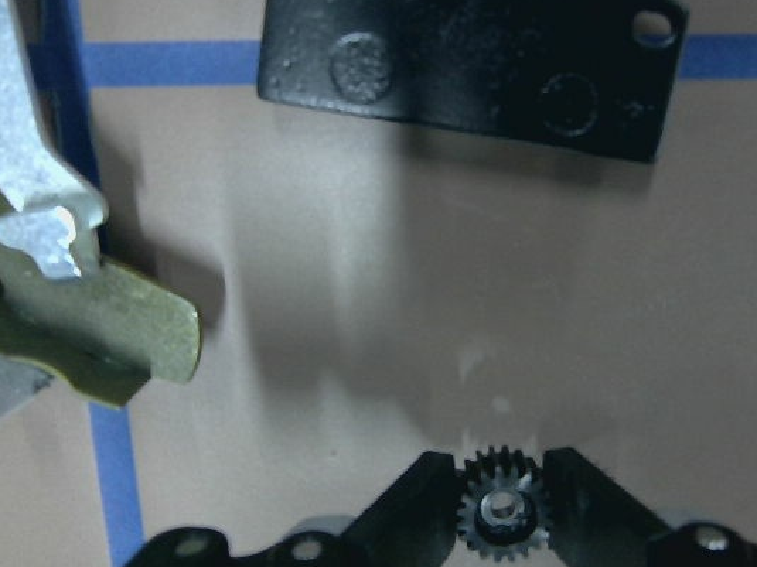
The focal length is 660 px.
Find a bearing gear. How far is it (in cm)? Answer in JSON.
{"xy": [503, 501], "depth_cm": 13.3}
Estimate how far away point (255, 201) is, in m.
0.156
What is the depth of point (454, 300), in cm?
16.2
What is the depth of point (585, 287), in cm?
16.2
